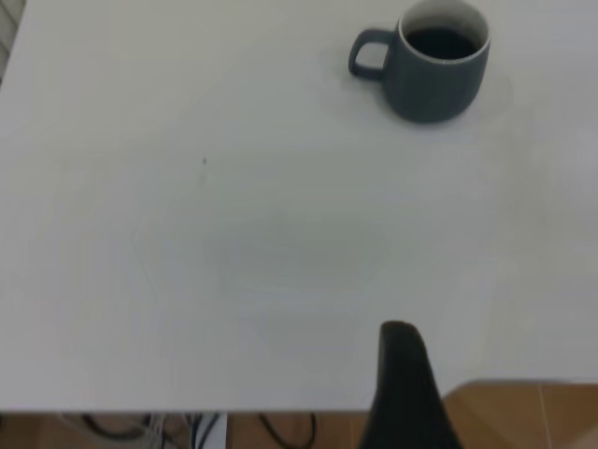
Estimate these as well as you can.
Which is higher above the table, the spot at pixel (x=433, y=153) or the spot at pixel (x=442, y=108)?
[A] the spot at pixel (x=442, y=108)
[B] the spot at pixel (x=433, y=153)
[A]
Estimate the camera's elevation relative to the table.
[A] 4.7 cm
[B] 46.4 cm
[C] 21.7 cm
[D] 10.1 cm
[B]
